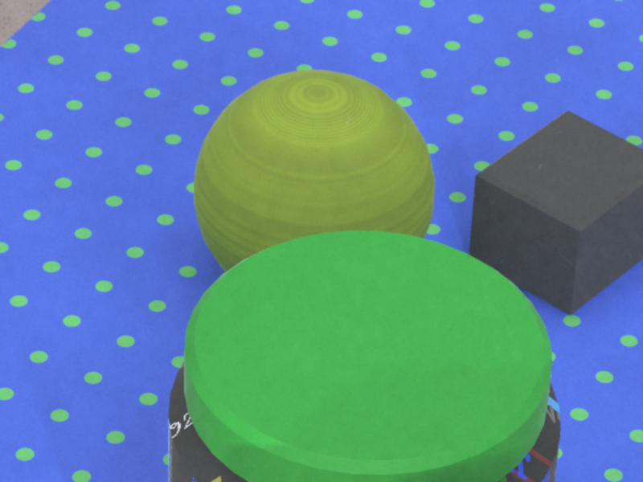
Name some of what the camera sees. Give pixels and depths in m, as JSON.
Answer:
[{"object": "block", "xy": [561, 212], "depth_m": 0.787}]

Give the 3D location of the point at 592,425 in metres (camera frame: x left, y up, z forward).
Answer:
(-0.073, -0.050, 0.769)

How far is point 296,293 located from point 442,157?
265mm

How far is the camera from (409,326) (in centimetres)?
59.3

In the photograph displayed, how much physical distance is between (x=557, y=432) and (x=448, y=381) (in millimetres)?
32

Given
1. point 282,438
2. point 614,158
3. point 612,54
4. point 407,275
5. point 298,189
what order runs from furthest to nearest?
point 612,54 → point 614,158 → point 298,189 → point 407,275 → point 282,438

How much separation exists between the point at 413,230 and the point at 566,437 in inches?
2.72

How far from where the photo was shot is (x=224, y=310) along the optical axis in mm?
595

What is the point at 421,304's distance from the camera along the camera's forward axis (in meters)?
0.599

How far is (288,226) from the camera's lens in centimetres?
76.0

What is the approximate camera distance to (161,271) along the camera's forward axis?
81.3 cm

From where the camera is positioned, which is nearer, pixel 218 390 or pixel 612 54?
pixel 218 390

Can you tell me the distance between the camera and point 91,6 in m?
0.915

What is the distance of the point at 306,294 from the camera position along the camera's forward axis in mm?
600

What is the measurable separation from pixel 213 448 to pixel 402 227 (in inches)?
7.91

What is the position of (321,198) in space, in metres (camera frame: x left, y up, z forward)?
(0.000, 0.011, 0.757)

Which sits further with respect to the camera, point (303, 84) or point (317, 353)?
point (303, 84)

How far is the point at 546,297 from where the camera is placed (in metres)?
0.805
